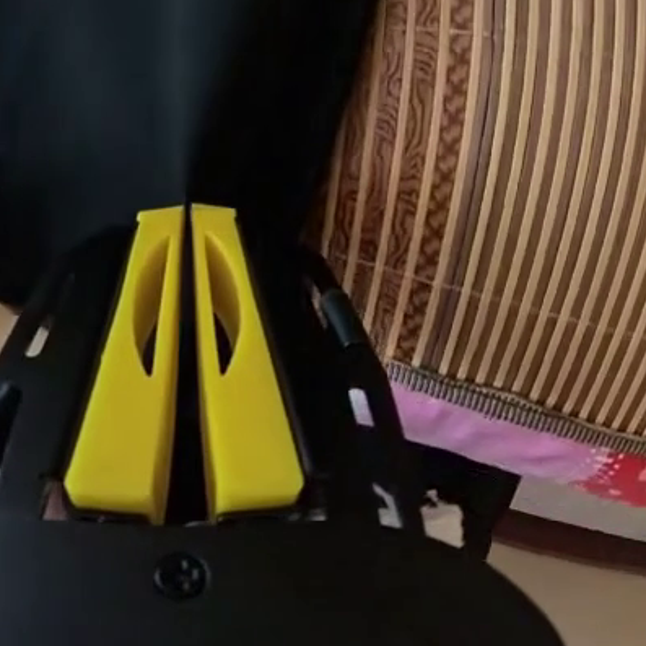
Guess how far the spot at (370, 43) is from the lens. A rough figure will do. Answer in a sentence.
In camera coordinates, the spot at (370, 43) has a depth of 18 centimeters.

